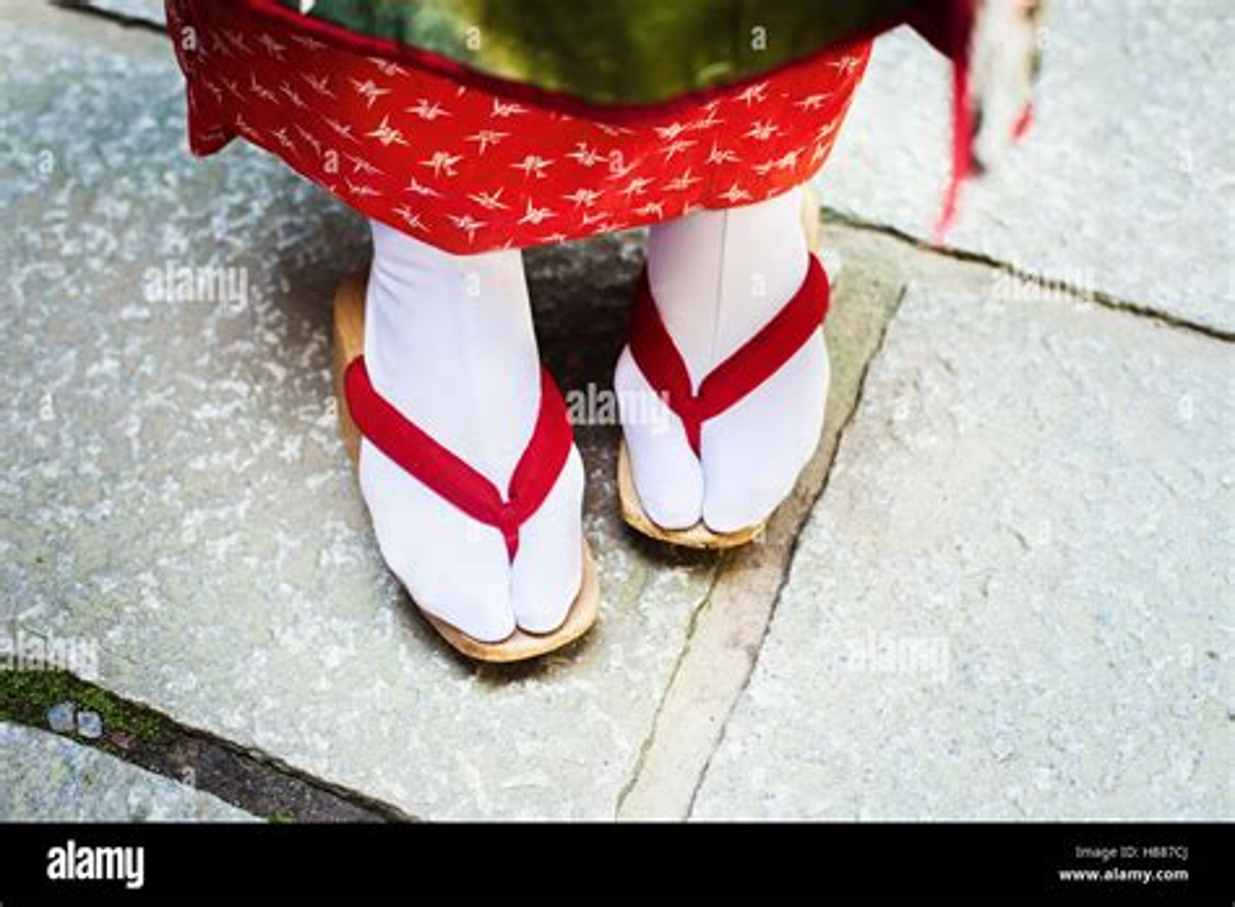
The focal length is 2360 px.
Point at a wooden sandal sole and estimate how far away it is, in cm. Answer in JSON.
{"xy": [350, 439], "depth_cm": 111.5}
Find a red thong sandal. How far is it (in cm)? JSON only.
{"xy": [462, 475], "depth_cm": 103.7}
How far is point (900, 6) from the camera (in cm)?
86.0
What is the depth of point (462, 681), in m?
1.054
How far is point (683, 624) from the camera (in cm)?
107.9
